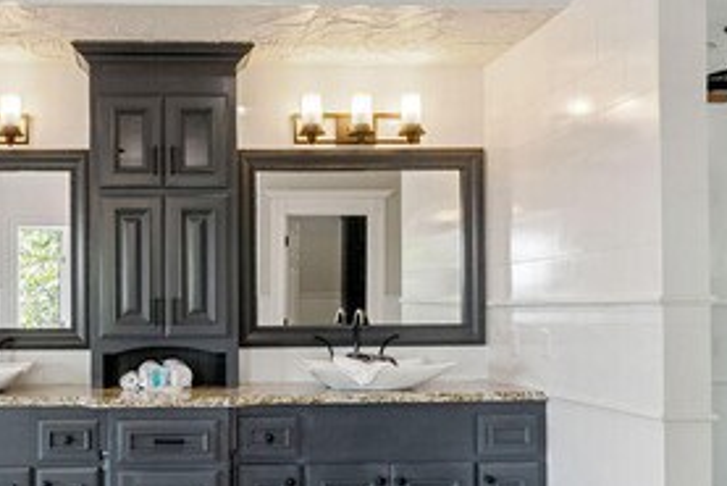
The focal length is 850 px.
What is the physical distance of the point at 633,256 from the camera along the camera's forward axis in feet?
9.63

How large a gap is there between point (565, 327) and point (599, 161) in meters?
0.65

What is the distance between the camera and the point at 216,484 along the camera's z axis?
311cm

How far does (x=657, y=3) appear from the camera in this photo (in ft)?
9.37

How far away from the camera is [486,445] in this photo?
3.43 meters

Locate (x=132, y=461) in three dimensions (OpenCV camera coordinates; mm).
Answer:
(-866, 819, 3057)

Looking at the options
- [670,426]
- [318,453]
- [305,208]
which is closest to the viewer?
[670,426]

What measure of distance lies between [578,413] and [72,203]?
91.2 inches

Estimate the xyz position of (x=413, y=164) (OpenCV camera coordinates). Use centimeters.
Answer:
(21, -36, 407)

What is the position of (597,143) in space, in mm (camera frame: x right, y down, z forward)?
(803, -342, 3206)

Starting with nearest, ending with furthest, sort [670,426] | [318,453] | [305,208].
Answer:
1. [670,426]
2. [318,453]
3. [305,208]

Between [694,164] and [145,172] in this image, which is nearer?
[694,164]

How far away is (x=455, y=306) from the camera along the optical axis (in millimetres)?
4049

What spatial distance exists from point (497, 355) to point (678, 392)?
4.14ft

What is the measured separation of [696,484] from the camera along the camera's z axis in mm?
2761

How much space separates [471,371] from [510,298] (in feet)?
1.30

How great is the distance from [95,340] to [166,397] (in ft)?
1.83

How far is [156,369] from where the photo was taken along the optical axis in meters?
3.40

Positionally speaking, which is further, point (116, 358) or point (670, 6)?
point (116, 358)

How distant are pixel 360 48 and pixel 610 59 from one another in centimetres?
113

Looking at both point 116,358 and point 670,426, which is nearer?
point 670,426

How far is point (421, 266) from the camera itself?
13.3 ft

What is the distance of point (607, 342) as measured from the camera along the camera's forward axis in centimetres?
309
